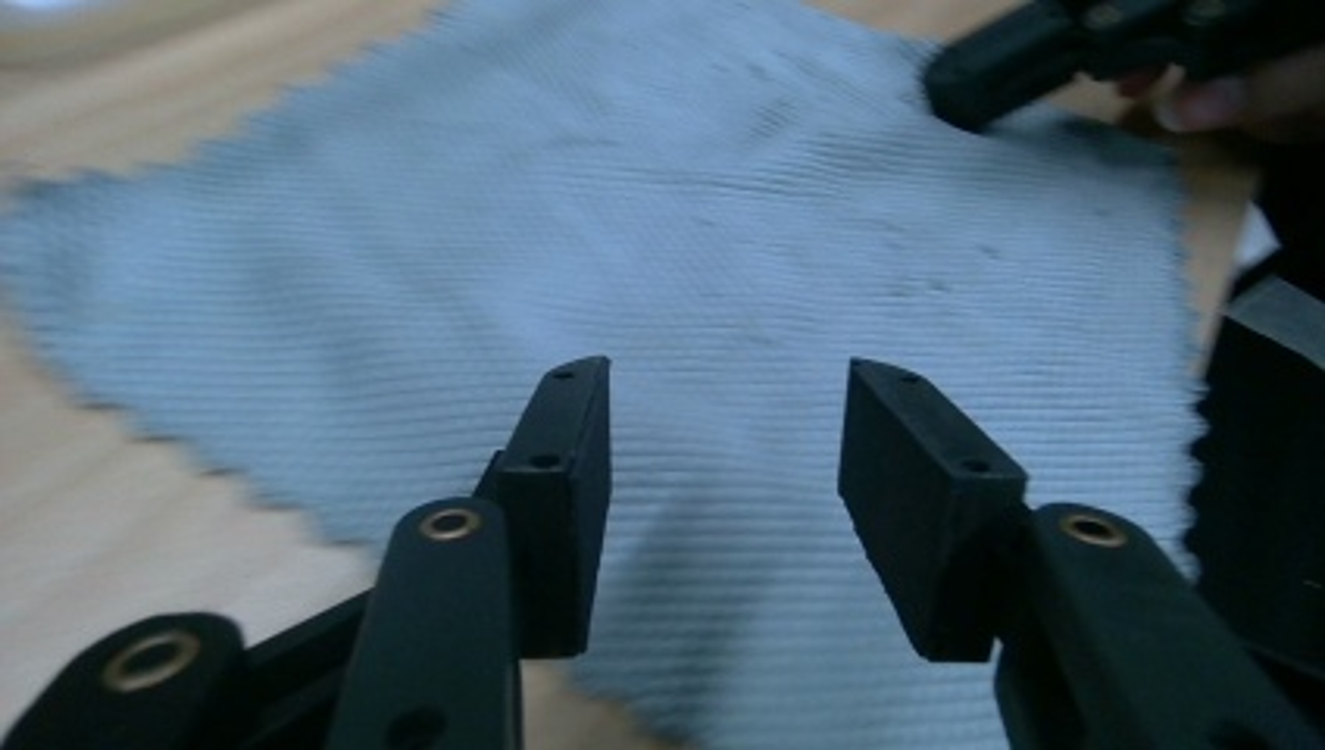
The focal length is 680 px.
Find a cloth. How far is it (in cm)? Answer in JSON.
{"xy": [626, 235], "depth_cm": 17.3}
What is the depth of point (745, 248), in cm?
17.6
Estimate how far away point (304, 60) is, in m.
0.193
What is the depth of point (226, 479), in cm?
12.5
